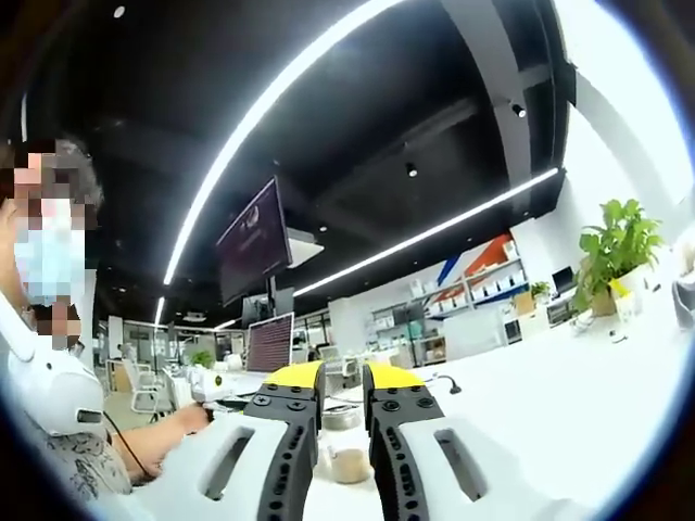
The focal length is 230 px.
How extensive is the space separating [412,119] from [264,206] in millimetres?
2352

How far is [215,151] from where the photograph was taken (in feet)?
7.11

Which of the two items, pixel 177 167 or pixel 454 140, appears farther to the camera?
pixel 454 140

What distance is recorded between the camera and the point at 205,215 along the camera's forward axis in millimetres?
3089

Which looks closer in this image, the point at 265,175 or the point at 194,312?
the point at 265,175

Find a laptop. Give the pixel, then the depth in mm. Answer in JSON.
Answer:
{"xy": [269, 343], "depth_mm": 841}

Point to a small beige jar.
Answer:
(348, 465)

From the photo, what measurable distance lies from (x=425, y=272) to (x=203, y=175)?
220.84 inches

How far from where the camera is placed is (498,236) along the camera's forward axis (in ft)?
15.75

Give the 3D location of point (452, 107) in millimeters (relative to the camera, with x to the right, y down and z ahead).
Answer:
(1284, -1899, 2096)

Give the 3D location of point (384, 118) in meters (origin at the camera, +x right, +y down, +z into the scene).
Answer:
(0.444, -1.690, 2.262)

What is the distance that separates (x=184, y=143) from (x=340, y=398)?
292.3 centimetres

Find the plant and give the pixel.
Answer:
[617,252]

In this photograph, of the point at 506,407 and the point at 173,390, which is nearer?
the point at 506,407

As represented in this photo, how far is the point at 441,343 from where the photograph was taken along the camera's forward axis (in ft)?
16.38

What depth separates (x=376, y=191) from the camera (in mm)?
3395

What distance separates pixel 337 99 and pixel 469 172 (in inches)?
95.62

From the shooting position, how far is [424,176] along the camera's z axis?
3203mm

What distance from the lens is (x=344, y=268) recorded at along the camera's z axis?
5349mm

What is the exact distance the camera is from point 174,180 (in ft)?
7.57
